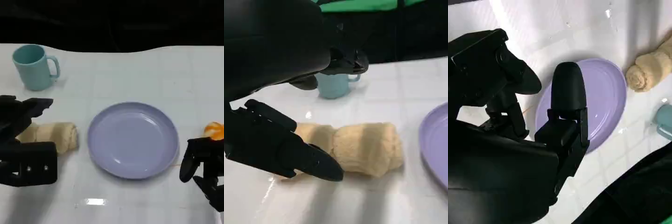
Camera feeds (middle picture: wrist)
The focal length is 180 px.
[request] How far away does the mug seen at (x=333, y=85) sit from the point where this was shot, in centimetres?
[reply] Depth: 37.5 cm.
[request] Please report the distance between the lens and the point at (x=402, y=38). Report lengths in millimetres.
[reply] 722 mm, roughly.
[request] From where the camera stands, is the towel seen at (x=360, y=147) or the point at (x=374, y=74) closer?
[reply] The towel seen at (x=360, y=147) is nearer.
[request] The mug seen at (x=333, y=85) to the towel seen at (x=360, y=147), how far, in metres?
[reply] roughly 0.189 m
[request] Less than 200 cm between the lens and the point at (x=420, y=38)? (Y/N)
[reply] Y
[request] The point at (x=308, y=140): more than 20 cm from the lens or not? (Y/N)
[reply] Y
